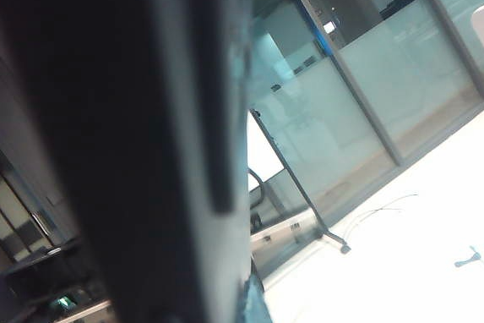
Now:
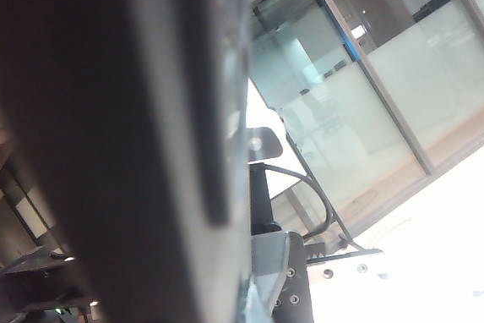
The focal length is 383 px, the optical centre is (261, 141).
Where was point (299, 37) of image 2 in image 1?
[271, 32]
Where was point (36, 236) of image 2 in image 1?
[2, 238]
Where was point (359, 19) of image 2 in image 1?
[329, 16]
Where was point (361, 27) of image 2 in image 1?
[331, 23]
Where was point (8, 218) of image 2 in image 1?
out of view
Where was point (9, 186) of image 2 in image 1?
out of view
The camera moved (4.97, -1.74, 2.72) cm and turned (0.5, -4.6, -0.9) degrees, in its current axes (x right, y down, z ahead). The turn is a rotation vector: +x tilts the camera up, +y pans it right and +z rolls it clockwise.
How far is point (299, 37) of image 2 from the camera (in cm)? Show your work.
Same point in image 1: (271, 32)
Lens distortion: small
With the camera's turn undone = (271, 32) rotated by (-0.5, 4.6, 0.9) degrees = (304, 35)
Shift in x = 304 - 299 = 5 px, too small to triangulate
Depth by eye ≈ 351.9 cm
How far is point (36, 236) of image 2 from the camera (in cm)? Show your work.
Same point in image 1: (2, 238)
Lens distortion: small
With the camera's turn undone = (2, 238) rotated by (-0.5, 4.6, 0.9) degrees = (43, 233)
Shift in x = 43 - 36 = 7 px, too small to triangulate
Depth by eye ≈ 497.7 cm
